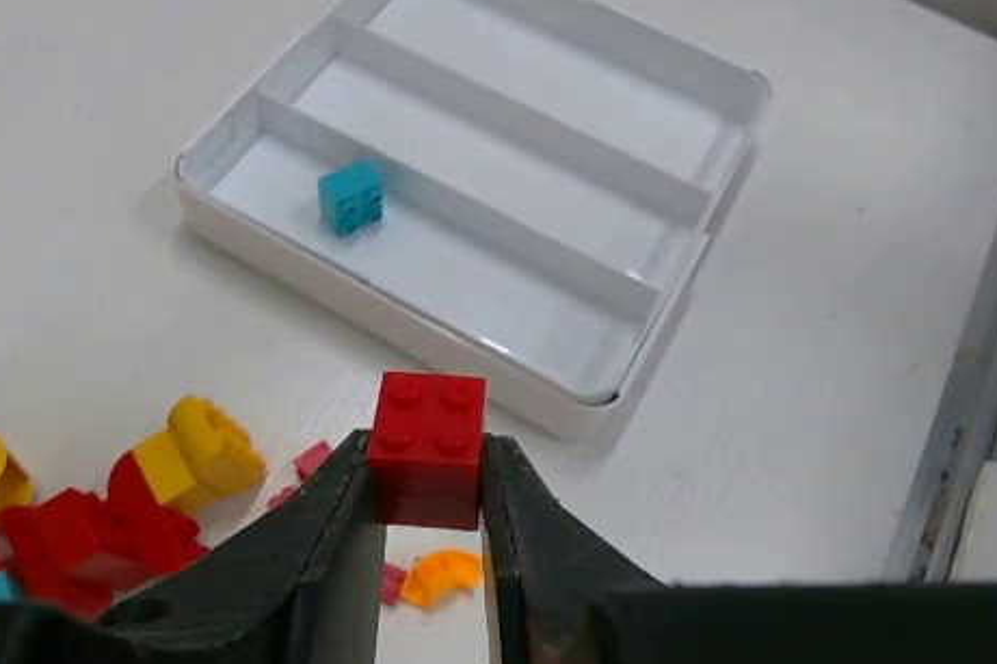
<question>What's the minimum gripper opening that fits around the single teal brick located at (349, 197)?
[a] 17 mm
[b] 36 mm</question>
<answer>b</answer>
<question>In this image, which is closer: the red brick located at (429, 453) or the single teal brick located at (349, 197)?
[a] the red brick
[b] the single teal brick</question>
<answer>a</answer>
